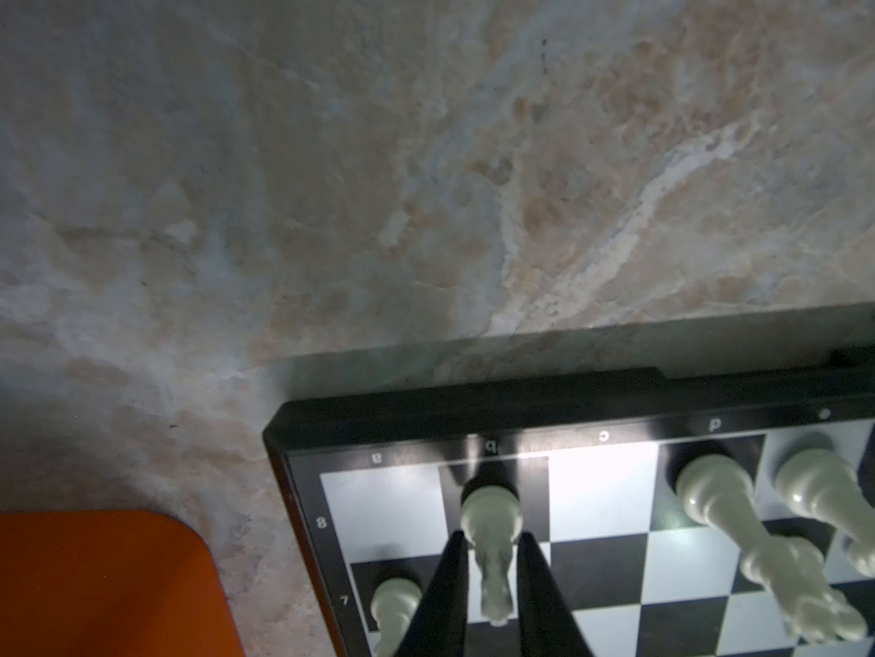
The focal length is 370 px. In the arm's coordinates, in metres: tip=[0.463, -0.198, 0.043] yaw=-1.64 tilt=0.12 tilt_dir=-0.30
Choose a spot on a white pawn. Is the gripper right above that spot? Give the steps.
White pawn: pixel (492, 516)
Going straight down, the gripper lands at: (487, 551)
Error right in the image ≈ 0.002 m
Error up in the image ≈ 0.002 m
Image right, in the arm's axes = (cos(yaw), sin(yaw)) = (cos(-1.64), sin(-1.64)) = (-0.069, -0.998)
Image up, in the arm's axes = (-sin(yaw), cos(yaw)) = (0.998, -0.069)
Move = error right · image right + error up · image up = 0.002 · (-0.069, -0.998) + 0.002 · (0.998, -0.069) = (0.002, -0.002) m
New position = tip + move = (0.463, -0.198) + (0.002, -0.002) = (0.465, -0.200) m
Length of the move = √(0.002² + (-0.002)²) = 0.003 m
Lined up (within 0.02 m)? 0.003 < 0.02, so yes
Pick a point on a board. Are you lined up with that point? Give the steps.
Board: pixel (656, 589)
Going straight down, the gripper lands at: (487, 551)
Error right in the image ≈ 0.059 m
Error up in the image ≈ -0.039 m
Image right, in the arm's axes = (cos(yaw), sin(yaw)) = (cos(-1.64), sin(-1.64)) = (-0.069, -0.998)
Image up, in the arm's axes = (-sin(yaw), cos(yaw)) = (0.998, -0.069)
Move = error right · image right + error up · image up = 0.059 · (-0.069, -0.998) + (-0.039) · (0.998, -0.069) = (-0.043, -0.056) m
New position = tip + move = (0.463, -0.198) + (-0.043, -0.056) = (0.420, -0.254) m
Length of the move = √((-0.043)² + (-0.056)²) = 0.071 m
Lined up (within 0.02 m)? 0.071 ≥ 0.02, so no
